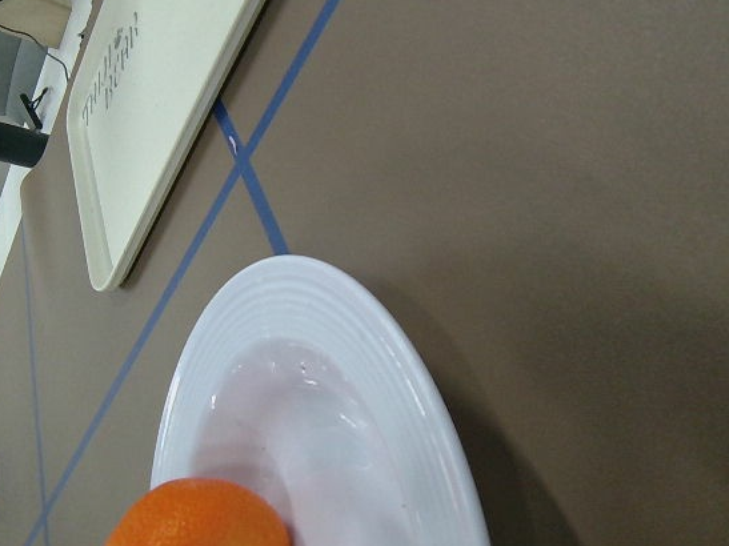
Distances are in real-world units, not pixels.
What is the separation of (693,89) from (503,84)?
6.3 centimetres

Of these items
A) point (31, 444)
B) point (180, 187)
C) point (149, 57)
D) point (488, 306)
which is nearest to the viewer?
point (488, 306)

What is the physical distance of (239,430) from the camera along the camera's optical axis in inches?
9.82

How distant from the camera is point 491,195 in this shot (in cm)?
20.4

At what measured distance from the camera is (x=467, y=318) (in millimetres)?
205

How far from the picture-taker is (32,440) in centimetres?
59.4

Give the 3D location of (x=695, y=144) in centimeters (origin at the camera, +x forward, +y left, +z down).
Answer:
(15.8, -8.3, -3.2)

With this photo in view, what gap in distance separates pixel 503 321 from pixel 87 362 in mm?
410

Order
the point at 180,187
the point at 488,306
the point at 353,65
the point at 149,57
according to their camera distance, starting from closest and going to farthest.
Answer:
1. the point at 488,306
2. the point at 353,65
3. the point at 180,187
4. the point at 149,57

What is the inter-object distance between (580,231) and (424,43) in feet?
0.345

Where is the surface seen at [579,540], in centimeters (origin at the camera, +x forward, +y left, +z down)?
(16.6, -5.7, 7.1)

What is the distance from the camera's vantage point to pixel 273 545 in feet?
0.722

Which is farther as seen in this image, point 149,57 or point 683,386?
point 149,57

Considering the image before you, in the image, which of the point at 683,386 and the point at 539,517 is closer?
the point at 683,386

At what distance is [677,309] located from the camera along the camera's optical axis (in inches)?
6.11

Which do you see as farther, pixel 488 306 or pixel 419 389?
pixel 488 306

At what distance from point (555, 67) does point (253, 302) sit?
0.428 ft

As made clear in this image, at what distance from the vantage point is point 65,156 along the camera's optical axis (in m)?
0.633

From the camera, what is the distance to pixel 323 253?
27.0 centimetres

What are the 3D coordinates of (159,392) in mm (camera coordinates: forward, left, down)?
(384, 129, 75)

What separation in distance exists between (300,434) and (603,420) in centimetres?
11.1

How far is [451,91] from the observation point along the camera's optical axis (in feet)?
0.736

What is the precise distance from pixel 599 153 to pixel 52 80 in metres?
1.322
